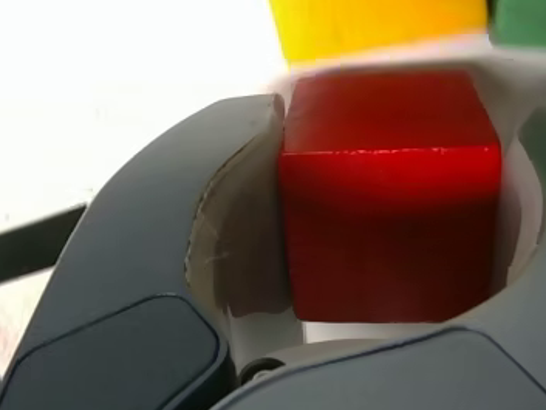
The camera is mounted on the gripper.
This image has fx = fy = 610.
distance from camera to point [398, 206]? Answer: 11.2 centimeters from the camera.
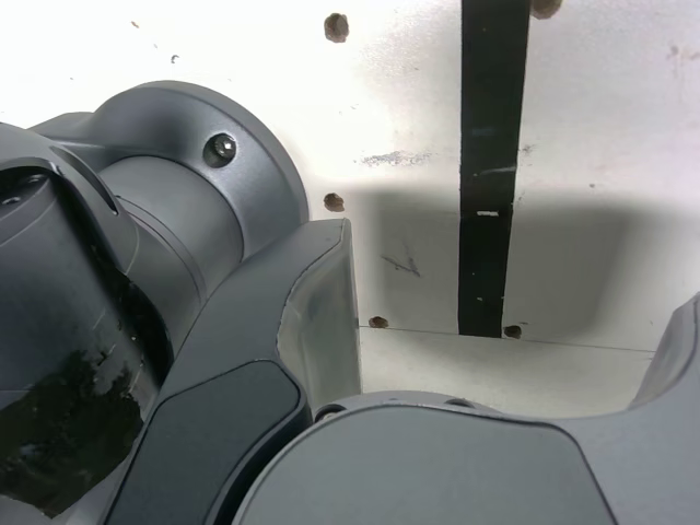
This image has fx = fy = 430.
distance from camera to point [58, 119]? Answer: 18.3 centimeters from the camera.
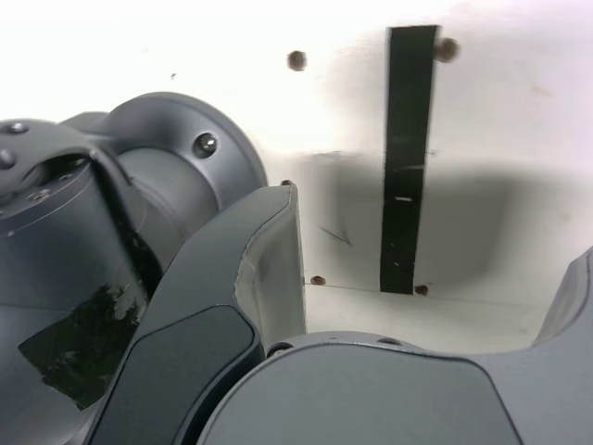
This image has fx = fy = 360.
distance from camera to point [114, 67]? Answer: 18.8 centimeters from the camera.
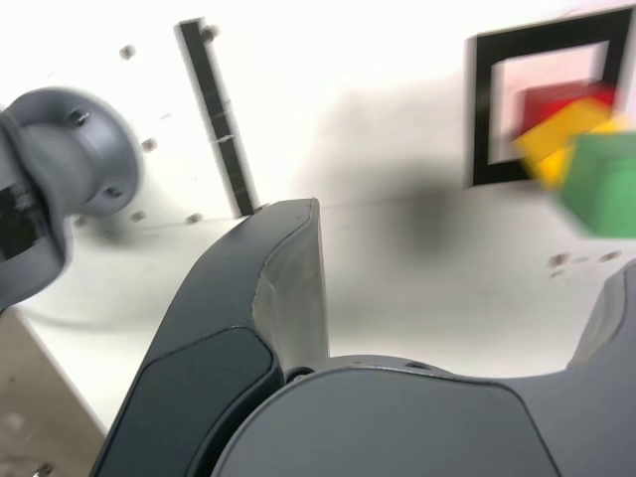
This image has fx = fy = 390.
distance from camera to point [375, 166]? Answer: 29.8 centimeters from the camera.
